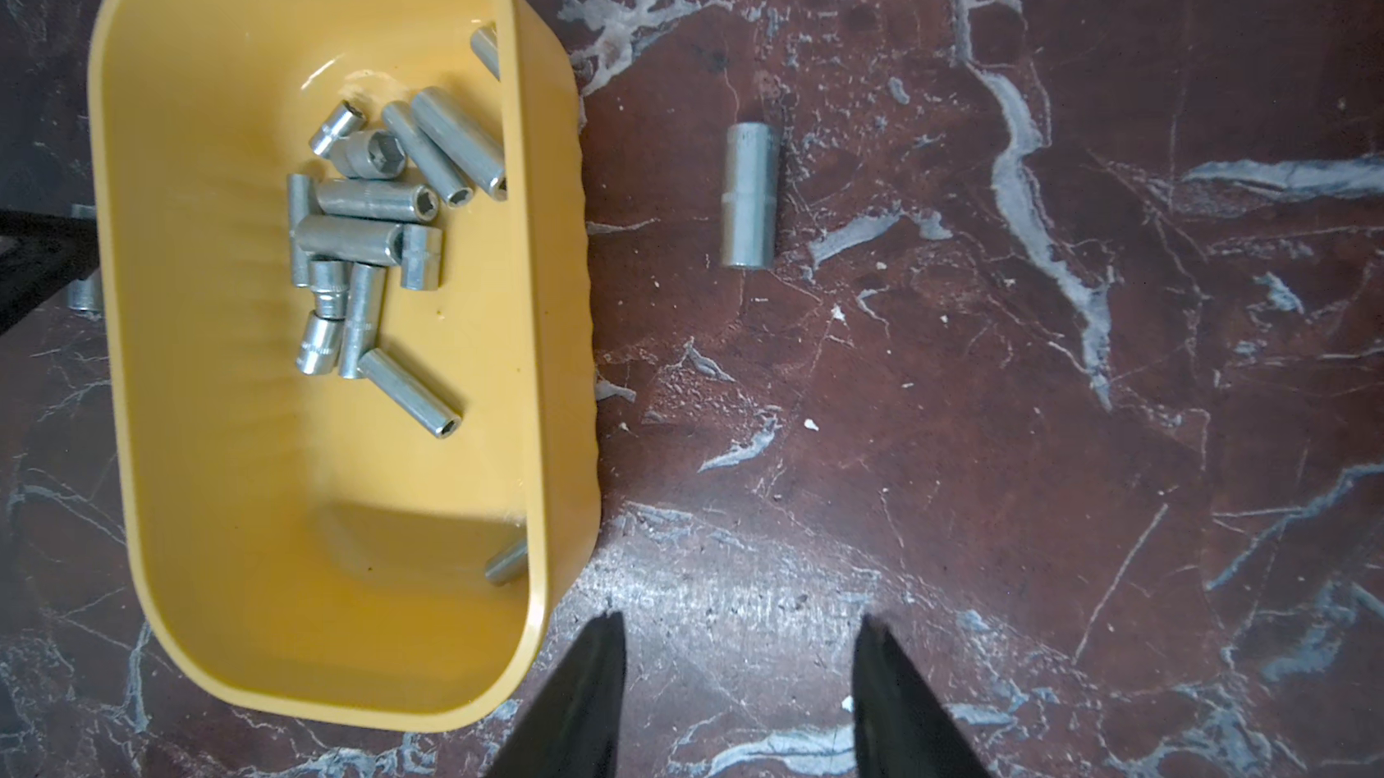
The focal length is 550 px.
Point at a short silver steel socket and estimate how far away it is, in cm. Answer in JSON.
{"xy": [391, 377], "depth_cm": 23.2}
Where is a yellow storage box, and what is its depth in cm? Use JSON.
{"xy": [313, 528], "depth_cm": 24.6}
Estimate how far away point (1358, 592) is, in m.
0.176
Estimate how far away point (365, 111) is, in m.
0.240
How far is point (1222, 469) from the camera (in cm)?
18.2
